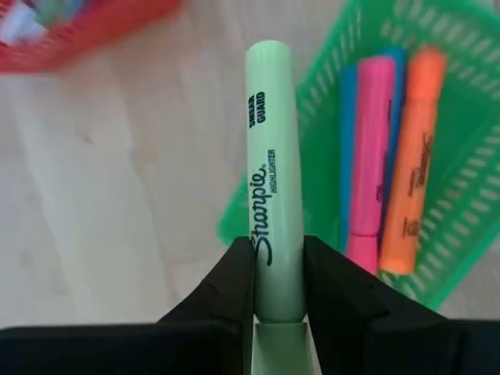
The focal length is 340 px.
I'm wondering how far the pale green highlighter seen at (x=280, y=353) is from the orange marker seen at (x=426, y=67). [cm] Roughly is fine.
16
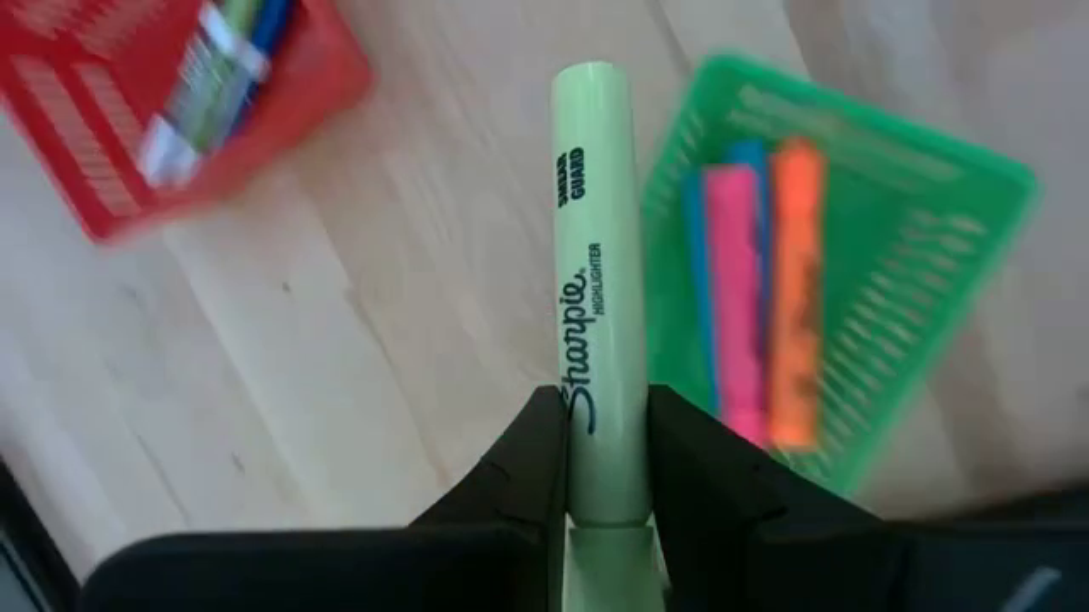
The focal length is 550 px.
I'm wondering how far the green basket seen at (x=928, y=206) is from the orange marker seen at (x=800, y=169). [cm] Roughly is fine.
6
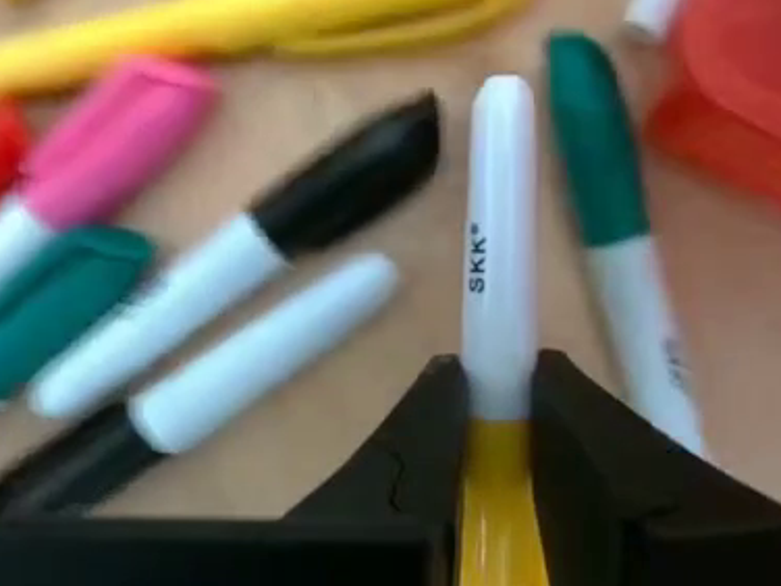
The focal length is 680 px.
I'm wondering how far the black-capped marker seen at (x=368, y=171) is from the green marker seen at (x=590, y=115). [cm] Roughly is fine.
4
